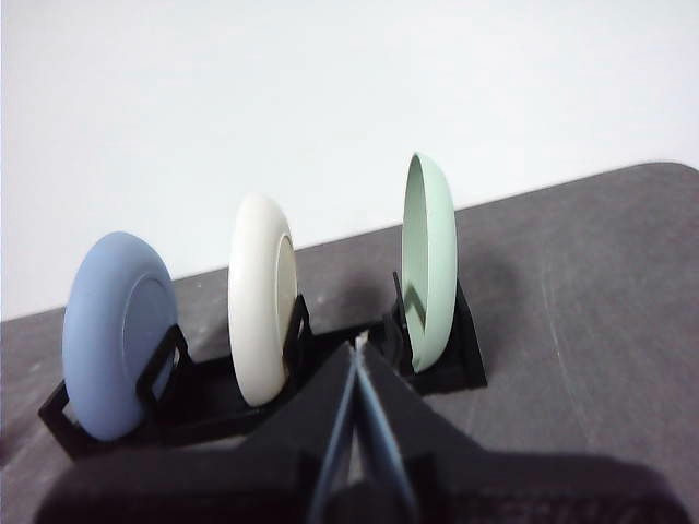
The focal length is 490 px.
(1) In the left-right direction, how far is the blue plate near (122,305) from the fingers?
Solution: 20.4 cm left.
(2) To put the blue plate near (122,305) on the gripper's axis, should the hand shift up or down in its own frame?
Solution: Down.
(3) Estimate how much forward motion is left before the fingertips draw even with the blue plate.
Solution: Roughly 27.2 cm.
